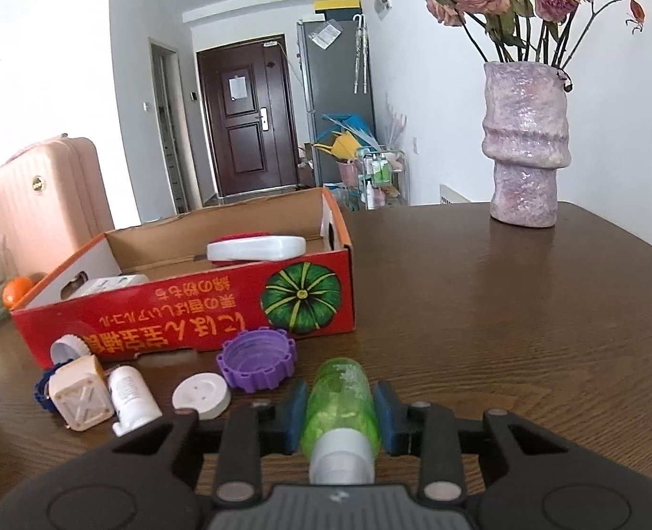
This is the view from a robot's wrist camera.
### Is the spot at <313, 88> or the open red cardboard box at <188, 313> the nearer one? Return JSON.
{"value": "open red cardboard box at <188, 313>"}

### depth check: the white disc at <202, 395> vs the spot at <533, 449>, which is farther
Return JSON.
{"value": "white disc at <202, 395>"}

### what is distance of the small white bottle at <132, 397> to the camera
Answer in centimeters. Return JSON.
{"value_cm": 18.9}

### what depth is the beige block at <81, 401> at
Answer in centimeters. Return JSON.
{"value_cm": 19.1}

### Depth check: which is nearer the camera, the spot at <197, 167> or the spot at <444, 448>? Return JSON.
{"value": "spot at <444, 448>"}

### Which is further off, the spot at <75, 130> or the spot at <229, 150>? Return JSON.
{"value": "spot at <229, 150>"}

